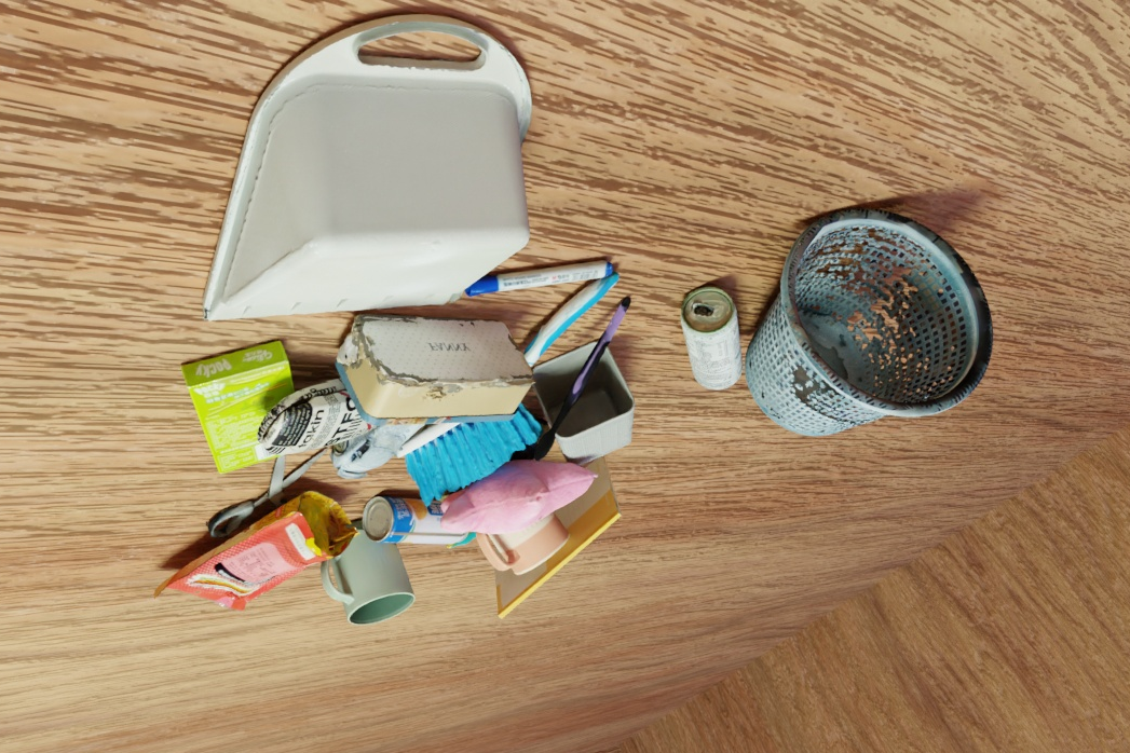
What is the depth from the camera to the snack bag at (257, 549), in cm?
108.5
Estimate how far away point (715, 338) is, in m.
1.052
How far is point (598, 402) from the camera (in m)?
1.028
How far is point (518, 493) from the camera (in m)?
1.022
